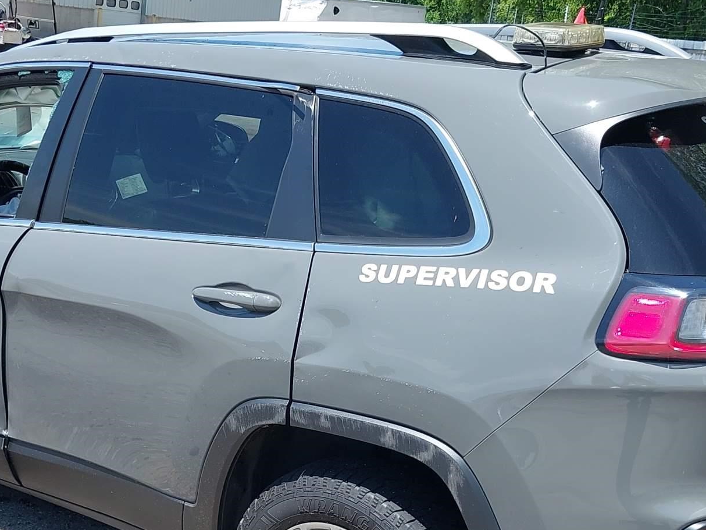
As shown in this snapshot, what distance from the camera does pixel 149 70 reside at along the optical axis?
12.8ft

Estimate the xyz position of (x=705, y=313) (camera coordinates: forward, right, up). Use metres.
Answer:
(2.84, 0.83, -0.12)

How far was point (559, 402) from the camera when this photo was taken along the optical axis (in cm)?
289

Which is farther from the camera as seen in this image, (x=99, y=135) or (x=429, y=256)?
(x=99, y=135)

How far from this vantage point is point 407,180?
330 cm

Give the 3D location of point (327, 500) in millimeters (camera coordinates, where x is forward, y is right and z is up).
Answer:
(3240, -71, -644)

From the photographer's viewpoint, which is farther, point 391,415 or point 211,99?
point 211,99

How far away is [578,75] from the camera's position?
3.28 m

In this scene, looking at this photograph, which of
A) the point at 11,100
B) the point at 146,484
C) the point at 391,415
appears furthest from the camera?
the point at 11,100

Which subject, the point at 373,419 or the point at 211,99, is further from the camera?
the point at 211,99

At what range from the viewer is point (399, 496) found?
3185 millimetres

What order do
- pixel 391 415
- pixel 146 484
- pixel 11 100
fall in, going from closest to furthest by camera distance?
1. pixel 391 415
2. pixel 146 484
3. pixel 11 100

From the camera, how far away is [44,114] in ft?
14.5

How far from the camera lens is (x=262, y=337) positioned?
3331 millimetres

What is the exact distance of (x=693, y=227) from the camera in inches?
117

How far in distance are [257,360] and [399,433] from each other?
49 cm

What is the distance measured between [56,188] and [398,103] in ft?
4.14

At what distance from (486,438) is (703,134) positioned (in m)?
1.03

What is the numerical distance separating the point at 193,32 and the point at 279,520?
1.66 meters

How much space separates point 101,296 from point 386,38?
1163 mm

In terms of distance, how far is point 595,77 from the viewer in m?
3.26

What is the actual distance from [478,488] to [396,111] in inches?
41.9

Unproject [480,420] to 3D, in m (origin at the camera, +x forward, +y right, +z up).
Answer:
(2.98, 0.32, -0.39)
